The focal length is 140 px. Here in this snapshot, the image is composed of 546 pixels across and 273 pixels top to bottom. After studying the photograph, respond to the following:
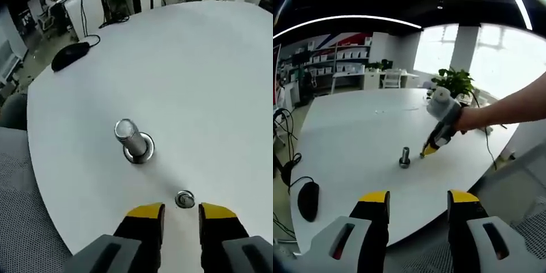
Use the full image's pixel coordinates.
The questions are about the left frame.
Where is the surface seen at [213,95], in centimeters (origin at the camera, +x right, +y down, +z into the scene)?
(11.9, -6.8, 19.7)

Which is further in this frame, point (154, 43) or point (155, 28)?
point (155, 28)

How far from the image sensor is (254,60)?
20.9cm

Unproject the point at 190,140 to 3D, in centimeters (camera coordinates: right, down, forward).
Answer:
(7.1, 0.6, 18.0)

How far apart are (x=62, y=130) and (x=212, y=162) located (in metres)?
0.249

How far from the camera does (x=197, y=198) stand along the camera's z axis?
0.152 meters

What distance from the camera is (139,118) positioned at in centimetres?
20.9

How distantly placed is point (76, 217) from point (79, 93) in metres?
0.217

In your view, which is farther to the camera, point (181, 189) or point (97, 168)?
point (97, 168)

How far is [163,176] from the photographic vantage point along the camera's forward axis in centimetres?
17.3

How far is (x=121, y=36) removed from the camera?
0.315 m

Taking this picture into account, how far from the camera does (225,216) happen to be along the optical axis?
69 mm

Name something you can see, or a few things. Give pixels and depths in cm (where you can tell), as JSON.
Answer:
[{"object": "table", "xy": [241, 101], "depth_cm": 18.2}, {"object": "stud", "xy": [132, 140], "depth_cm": 13.1}, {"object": "washer", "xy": [184, 199]}]

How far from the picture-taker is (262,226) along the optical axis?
0.357ft

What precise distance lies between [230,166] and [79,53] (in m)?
0.398

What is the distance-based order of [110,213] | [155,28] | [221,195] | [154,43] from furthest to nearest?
1. [155,28]
2. [154,43]
3. [110,213]
4. [221,195]

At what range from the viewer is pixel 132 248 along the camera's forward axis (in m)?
0.057

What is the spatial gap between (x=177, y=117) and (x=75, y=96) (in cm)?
20.2
